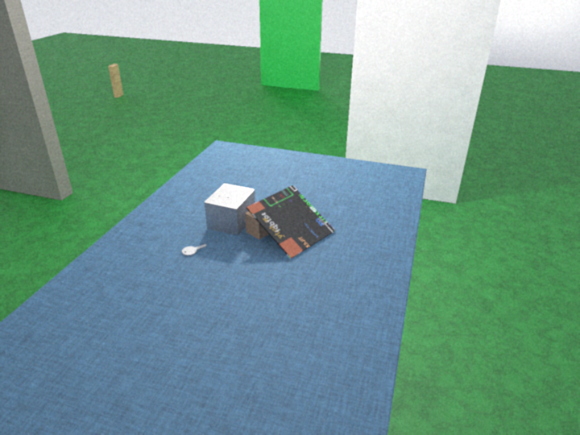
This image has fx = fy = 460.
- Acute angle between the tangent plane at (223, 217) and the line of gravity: 0°
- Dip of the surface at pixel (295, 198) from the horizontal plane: 27°
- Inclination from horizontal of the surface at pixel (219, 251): 0°
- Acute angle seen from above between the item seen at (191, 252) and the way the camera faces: 36°
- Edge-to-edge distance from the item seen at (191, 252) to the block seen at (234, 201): 2.0 in
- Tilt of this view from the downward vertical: 58°
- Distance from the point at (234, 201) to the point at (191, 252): 4.9 in
